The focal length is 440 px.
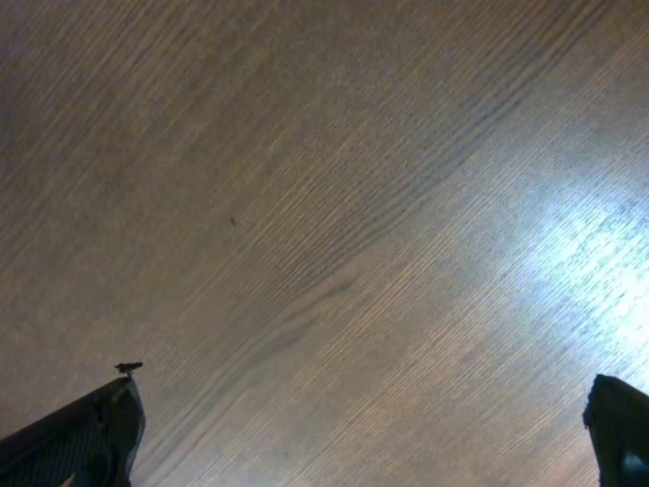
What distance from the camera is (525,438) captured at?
321mm

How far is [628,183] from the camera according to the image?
0.907 ft

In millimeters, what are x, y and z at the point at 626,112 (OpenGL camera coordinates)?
(194, 84, -266)

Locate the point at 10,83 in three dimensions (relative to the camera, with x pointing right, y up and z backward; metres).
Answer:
(-0.181, 0.093, -0.264)

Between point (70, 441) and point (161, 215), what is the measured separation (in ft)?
0.717

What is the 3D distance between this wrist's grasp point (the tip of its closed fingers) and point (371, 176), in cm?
19.8

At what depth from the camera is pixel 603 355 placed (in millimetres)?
305

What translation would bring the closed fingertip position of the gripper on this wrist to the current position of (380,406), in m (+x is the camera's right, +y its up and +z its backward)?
(0.034, -0.083, -0.219)

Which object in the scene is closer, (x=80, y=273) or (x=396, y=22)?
(x=396, y=22)

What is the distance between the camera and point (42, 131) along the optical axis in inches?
10.63

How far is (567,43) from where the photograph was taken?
0.257 meters

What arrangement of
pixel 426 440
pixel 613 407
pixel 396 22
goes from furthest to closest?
pixel 426 440 > pixel 396 22 > pixel 613 407

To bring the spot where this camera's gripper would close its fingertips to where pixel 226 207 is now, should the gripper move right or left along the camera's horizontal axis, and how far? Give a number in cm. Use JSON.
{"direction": "left", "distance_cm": 6.7}

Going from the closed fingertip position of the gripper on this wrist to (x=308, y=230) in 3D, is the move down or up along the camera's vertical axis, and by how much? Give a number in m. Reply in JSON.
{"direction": "up", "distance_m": 0.043}

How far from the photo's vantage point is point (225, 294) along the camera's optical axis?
11.57 inches

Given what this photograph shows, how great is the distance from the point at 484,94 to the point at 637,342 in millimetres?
213

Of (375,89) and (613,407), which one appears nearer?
(613,407)

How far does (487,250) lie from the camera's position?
287 millimetres

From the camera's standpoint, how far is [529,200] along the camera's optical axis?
10.99 inches

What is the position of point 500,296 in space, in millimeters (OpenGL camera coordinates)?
(122, -37, -295)

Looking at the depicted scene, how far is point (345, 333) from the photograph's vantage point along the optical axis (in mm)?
301

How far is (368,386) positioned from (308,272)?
0.094 metres

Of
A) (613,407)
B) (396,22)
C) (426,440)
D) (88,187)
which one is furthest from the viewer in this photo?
(426,440)

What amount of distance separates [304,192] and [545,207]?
0.520 feet

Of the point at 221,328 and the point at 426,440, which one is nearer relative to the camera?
the point at 221,328

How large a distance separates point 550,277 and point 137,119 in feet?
0.937

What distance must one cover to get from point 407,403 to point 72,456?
0.269 meters
